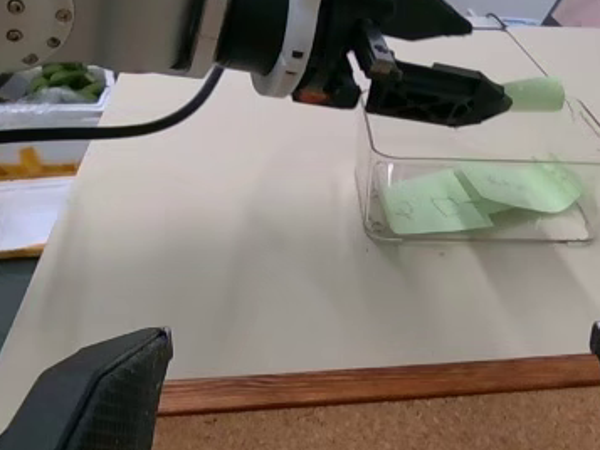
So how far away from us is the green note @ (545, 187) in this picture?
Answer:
41.8 centimetres
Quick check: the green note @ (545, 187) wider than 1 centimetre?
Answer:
yep
